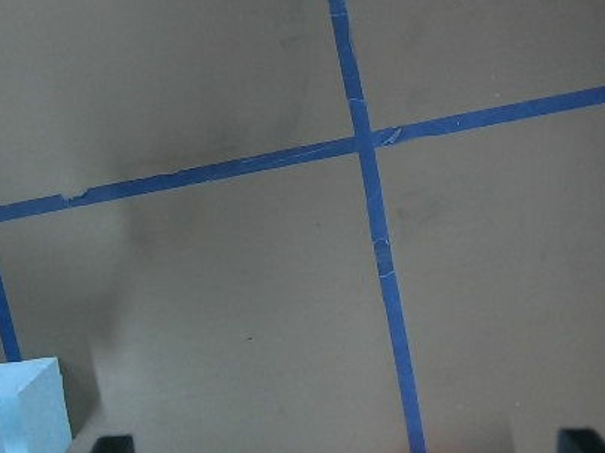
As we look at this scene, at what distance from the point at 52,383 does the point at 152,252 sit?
0.329 ft

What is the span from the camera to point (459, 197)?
42.4 centimetres

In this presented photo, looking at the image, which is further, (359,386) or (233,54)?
(359,386)

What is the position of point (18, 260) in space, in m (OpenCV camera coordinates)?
(-0.177, 0.021, 0.429)

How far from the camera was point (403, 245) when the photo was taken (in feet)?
1.407

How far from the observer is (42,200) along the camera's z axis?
0.423 m

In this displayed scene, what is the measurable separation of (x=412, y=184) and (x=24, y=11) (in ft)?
0.833

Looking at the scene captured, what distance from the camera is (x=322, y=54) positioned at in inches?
16.10

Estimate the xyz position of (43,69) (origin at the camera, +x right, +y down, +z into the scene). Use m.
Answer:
(-0.155, -0.094, 0.409)

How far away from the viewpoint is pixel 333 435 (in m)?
0.449

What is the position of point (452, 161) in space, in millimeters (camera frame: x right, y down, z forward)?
(91, -39, 420)

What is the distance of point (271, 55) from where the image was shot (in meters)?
0.409

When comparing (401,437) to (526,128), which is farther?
(401,437)

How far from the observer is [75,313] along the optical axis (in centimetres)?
43.5

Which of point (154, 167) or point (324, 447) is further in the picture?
point (324, 447)

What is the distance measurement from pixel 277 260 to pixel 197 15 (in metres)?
0.155

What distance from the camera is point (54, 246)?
42.8 cm

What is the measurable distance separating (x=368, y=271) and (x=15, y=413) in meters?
0.218

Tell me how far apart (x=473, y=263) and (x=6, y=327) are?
29.5cm

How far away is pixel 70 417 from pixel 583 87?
0.379m

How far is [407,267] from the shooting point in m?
0.431
